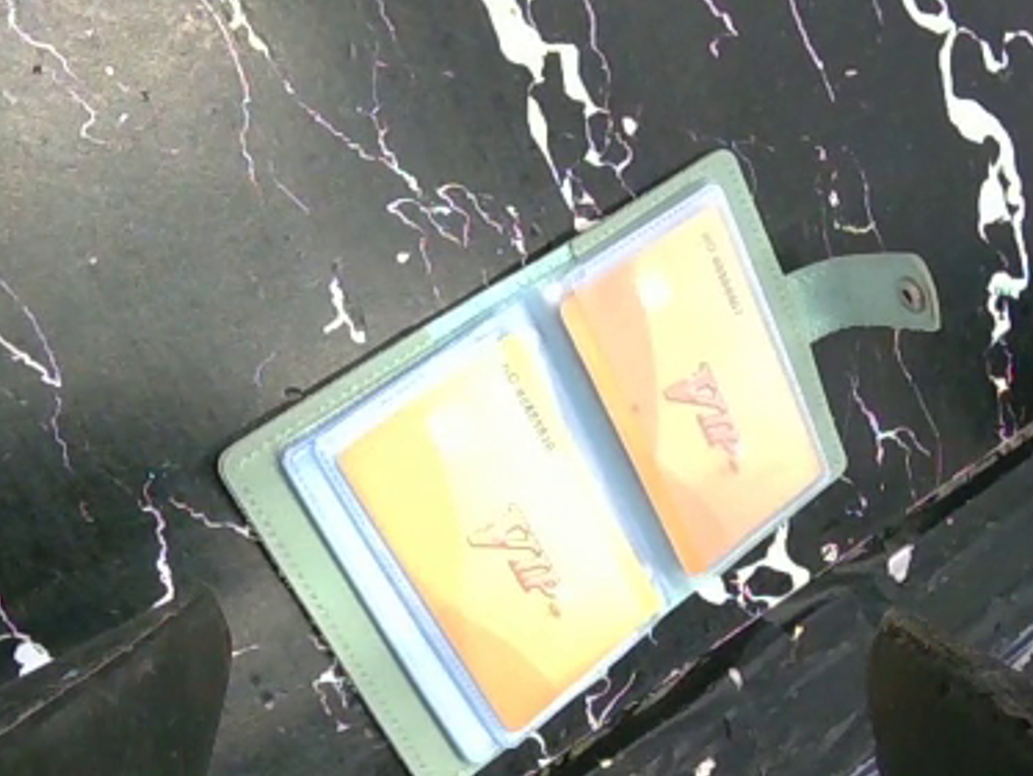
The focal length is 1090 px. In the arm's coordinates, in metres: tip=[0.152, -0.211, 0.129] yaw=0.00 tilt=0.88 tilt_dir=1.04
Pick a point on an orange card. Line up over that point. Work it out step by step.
Orange card: at (675, 343)
Going straight down, the gripper lands at: (293, 515)
Offset right in the image ~ 0.100 m
Offset up in the image ~ 0.038 m
Image right, in the arm's axes = (cos(yaw), sin(yaw)) = (cos(0.00), sin(0.00)) = (1.000, 0.000)
Image up, in the arm's axes = (-sin(yaw), cos(yaw)) = (0.000, 1.000)
Move = offset right * image right + offset up * image up = 0.100 * (1.000, 0.000) + 0.038 * (0.000, 1.000) = (0.100, 0.038) m
Target = tip + move = (0.152, -0.211) + (0.100, 0.038) = (0.252, -0.173) m
Length of the move = sqrt(0.100**2 + 0.038**2) = 0.107 m
Lined up to begin with (within 0.02 m)? 0.107 >= 0.02, so no
